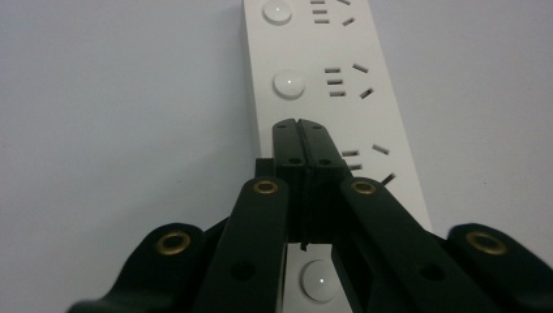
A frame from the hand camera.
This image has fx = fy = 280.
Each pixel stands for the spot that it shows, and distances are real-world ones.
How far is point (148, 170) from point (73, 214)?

3.9 cm.

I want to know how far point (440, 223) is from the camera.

15.0 cm.

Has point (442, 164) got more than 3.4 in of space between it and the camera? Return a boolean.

True

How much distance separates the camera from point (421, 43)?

18.9 cm.

